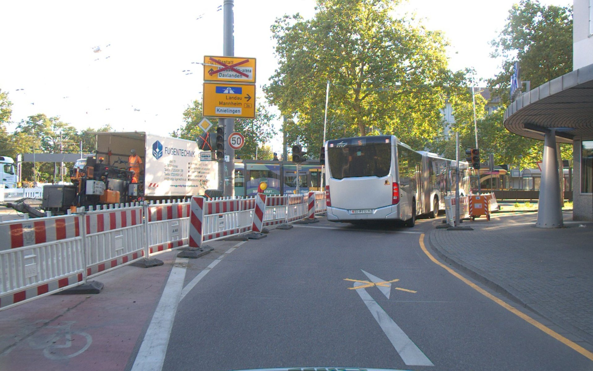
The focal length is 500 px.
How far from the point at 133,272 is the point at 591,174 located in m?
17.5

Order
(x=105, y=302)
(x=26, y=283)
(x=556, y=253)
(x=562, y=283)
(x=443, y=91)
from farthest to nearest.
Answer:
(x=443, y=91) > (x=556, y=253) > (x=562, y=283) > (x=105, y=302) > (x=26, y=283)

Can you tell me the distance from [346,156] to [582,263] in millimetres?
8365

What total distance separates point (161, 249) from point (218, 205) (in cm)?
268

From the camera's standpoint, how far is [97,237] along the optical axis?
7.20 m

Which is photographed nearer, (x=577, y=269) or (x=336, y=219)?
(x=577, y=269)

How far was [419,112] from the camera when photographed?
3154 centimetres

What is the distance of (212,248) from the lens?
1086cm

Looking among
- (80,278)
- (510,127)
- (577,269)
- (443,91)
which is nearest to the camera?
(80,278)

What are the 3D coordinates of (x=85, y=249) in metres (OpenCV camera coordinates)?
(-2.96, 0.87, 6.85)

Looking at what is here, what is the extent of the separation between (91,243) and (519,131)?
15088 millimetres

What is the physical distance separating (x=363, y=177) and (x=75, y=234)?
1080cm

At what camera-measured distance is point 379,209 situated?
15.9 m

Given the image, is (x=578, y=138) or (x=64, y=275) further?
(x=578, y=138)

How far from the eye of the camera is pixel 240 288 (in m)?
7.25

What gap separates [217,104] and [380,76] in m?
13.7

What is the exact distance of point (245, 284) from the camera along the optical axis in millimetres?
7549

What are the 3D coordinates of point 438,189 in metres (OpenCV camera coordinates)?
(6.88, 0.36, 24.97)

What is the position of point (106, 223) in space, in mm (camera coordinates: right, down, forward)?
(-2918, 589, 7473)

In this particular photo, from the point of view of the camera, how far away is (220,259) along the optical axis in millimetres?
9823

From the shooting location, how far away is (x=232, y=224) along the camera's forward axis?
503 inches

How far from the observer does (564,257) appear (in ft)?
32.6

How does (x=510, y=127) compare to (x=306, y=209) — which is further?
(x=306, y=209)
